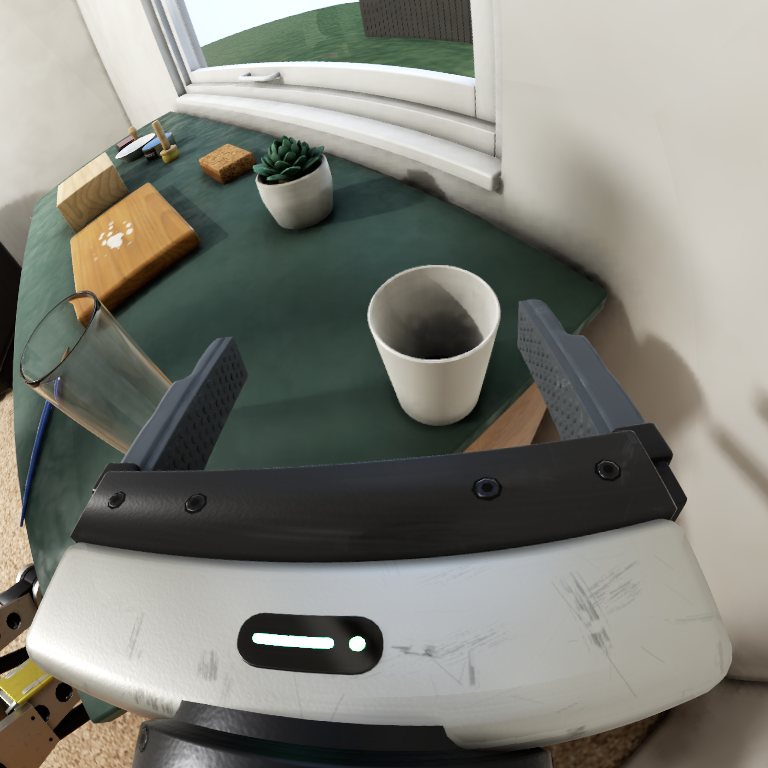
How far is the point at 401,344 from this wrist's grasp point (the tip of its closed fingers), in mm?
125

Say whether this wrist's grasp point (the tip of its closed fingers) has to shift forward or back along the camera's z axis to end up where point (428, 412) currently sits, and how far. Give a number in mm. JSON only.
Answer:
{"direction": "forward", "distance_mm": 102}

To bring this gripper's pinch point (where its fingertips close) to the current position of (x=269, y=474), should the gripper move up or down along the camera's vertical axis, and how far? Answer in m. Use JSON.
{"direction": "down", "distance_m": 0.034}

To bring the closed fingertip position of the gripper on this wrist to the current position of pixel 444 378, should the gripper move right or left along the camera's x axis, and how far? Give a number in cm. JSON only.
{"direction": "right", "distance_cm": 3.6}

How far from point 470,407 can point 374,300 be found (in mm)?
99

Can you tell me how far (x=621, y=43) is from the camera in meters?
0.164

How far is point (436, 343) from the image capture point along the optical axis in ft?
0.952

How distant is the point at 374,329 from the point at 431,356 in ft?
0.317

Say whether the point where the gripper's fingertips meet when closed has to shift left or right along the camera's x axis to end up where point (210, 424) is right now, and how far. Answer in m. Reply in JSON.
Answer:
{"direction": "left", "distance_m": 0.055}

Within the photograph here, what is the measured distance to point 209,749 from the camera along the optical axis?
0.082 feet

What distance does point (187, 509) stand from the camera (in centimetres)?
6.3

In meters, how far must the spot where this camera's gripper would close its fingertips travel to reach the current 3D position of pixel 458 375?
0.076

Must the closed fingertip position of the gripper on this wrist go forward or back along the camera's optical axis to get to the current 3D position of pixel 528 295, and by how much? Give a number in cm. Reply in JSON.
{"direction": "forward", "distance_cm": 17.3}

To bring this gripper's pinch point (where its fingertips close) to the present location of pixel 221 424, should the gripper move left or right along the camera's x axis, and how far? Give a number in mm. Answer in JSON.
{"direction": "left", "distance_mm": 54}

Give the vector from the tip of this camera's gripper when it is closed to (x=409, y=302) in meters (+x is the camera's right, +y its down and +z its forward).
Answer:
(0.020, -0.036, 0.103)

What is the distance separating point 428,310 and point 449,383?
68 mm

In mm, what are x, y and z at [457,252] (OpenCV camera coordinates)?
(71, -127, 365)

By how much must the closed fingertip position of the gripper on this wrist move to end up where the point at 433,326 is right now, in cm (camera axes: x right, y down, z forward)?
(3.8, -2.3, 12.5)

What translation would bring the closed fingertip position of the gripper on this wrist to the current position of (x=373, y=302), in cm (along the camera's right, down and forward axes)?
(-0.2, -2.9, 7.4)

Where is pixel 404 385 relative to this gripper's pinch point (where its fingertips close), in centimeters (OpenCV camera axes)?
(1.6, 1.8, 8.1)
